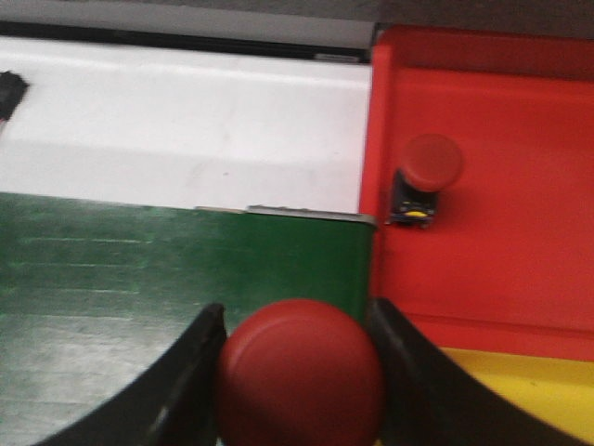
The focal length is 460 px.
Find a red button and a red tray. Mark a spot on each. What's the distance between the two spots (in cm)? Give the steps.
Red button: at (432, 162), depth ≈ 27.8 cm
Red tray: at (497, 278), depth ≈ 32.5 cm
Difference in the image plane ≈ 9.8 cm
Depth difference = 32.5 - 27.8 = 4.7 cm
Total distance = √(difference in the image plane² + depth difference²) = √(9.8² + 4.7²) = 10.9 cm
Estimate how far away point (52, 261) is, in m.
0.27
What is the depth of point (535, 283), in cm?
32.2
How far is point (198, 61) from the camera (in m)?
0.41
